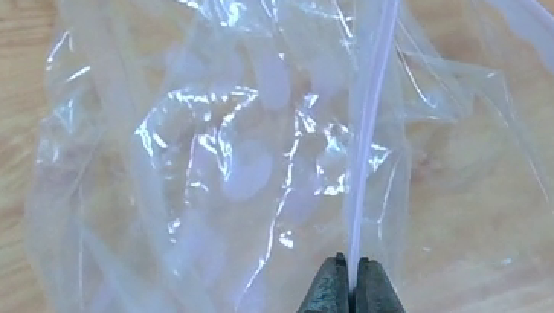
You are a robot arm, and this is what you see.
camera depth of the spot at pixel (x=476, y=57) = 37.8 centimeters.
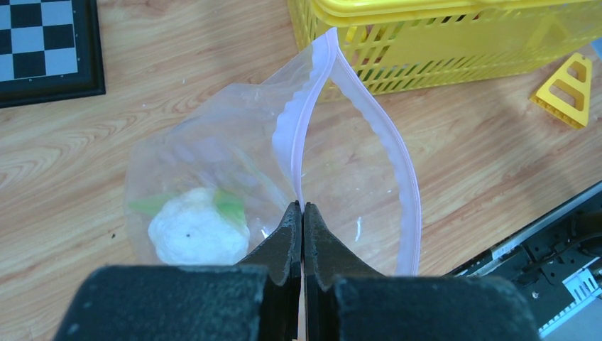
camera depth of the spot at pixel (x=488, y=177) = 46.7 centimeters.
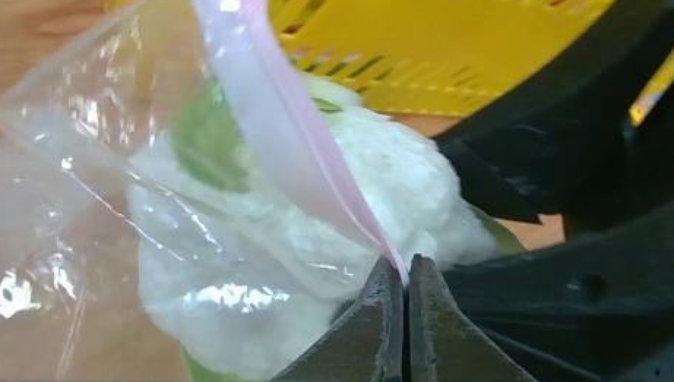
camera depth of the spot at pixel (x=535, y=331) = 15.8 centimeters.
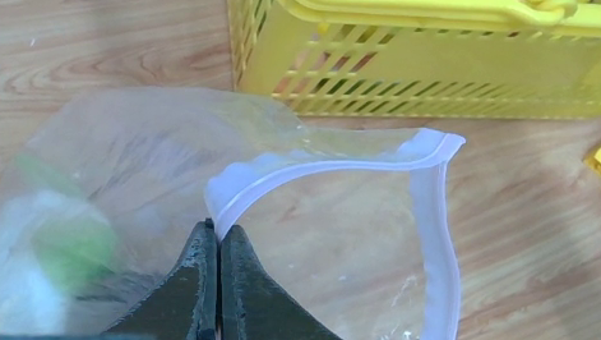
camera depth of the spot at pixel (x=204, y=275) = 10.5 centimeters.
